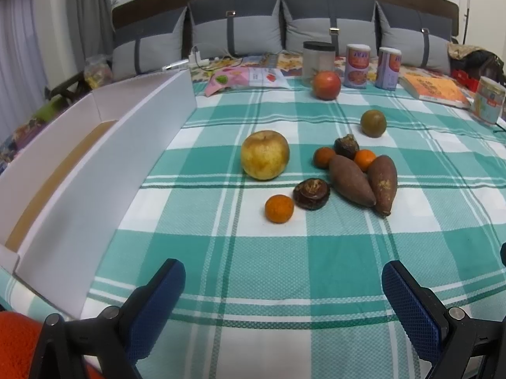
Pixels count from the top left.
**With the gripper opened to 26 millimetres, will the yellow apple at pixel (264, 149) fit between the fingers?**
no

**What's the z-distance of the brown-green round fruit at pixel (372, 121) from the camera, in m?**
0.376 metres

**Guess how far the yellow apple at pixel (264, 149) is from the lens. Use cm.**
28.7 centimetres

